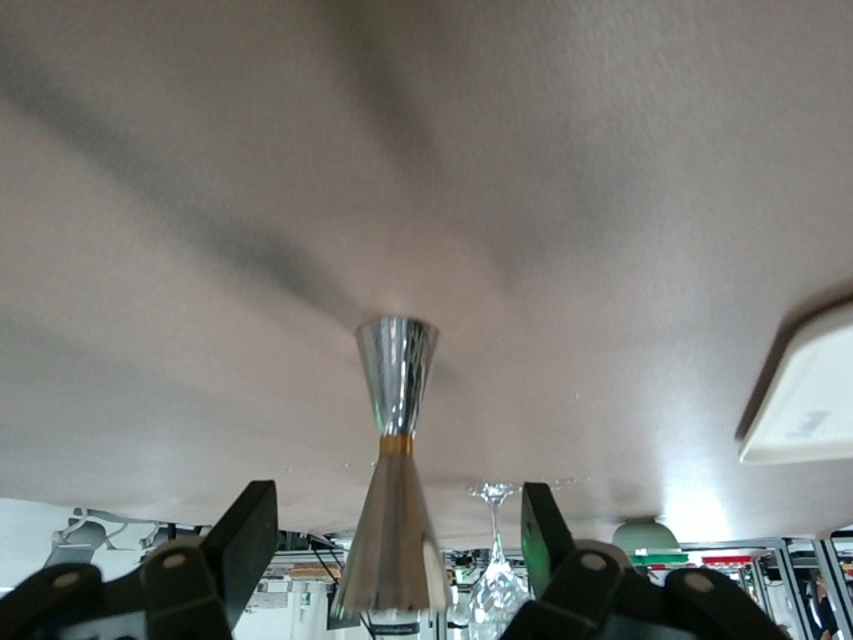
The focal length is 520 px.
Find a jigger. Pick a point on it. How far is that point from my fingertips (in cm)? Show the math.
Where the fingertips would meet: at (398, 521), depth ~ 16.4 cm
Jigger: at (393, 467), depth ~ 21.4 cm
Forward = object depth - fingertip depth = 21.4 - 16.4 = 5.0 cm
Right of the fingertips ~ -0.5 cm
Down from the fingertips ~ -0.4 cm
Total distance = sqrt(forward**2 + right**2 + down**2) = sqrt(5.0**2 + (-0.5)**2 + (-0.4)**2) = 5.0 cm
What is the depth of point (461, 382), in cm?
30.4
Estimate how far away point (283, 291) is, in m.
0.207
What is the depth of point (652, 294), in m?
0.214
